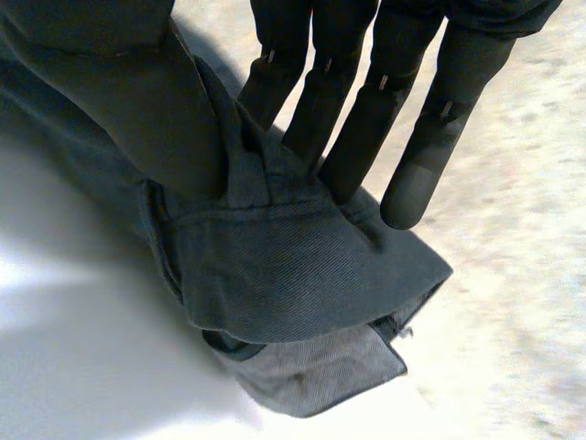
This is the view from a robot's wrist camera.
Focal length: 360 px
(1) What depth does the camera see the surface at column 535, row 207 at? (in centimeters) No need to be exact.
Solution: approximately 47 cm
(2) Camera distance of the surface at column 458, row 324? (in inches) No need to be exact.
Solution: approximately 19 in
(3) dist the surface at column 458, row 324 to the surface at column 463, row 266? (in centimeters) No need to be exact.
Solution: approximately 8 cm
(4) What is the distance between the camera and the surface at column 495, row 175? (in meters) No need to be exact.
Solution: approximately 0.49 m
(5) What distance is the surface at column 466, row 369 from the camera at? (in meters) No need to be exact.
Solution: approximately 0.48 m
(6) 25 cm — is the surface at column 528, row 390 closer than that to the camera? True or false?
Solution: false
